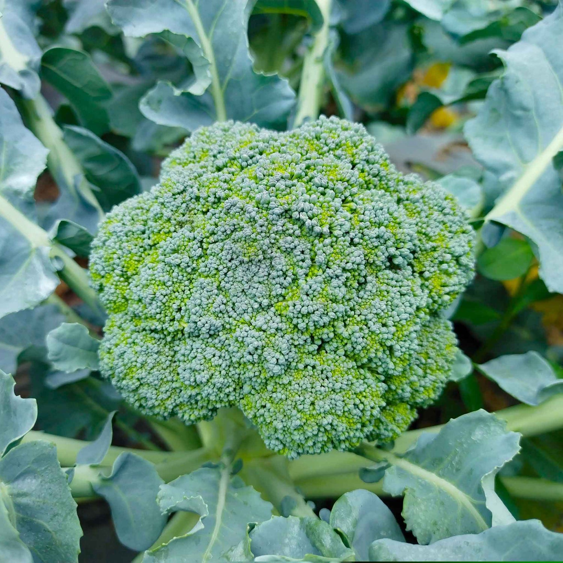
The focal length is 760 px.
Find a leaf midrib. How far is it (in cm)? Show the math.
Pixel: (438, 485)
Endpoints: (381, 452), (488, 526)
Size in pixels = sqrt((488 - 381)^2 + (526 - 452)^2) = 130 px
True size: about 5.3 cm
Depth = focal length * true size / size in pixels = 760 * 5.3 / 130 = 31.0 cm
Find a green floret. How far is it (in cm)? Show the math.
Pixel: (285, 286)
Endpoints: (93, 278), (459, 292)
Size in pixels = sqrt((459 - 93)^2 + (292 - 278)^2) = 366 px
True size: about 15.1 cm
Depth = focal length * true size / size in pixels = 760 * 15.1 / 366 = 31.4 cm
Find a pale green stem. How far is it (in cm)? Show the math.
Pixel: (58, 150)
Endpoints: (27, 100), (100, 219)
Size in pixels = sqrt((100 - 27)^2 + (219 - 100)^2) = 140 px
True size: about 6.8 cm
Depth = focal length * true size / size in pixels = 760 * 6.8 / 140 = 36.9 cm
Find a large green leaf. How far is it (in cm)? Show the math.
Pixel: (451, 477)
Endpoints: (407, 529), (501, 420)
Size in pixels = sqrt((501 - 407)^2 + (529 - 420)^2) = 144 px
True size: about 5.7 cm
Depth = focal length * true size / size in pixels = 760 * 5.7 / 144 = 30.1 cm
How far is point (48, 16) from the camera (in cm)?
45.4
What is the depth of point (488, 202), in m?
0.366
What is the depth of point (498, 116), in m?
0.357
